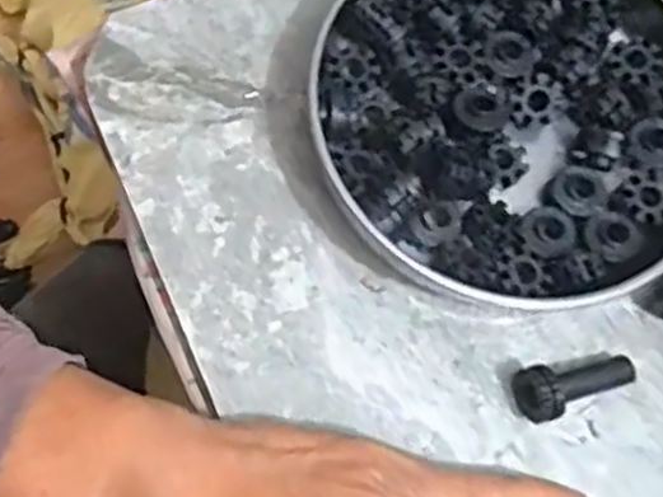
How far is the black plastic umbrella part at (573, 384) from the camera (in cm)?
28.8
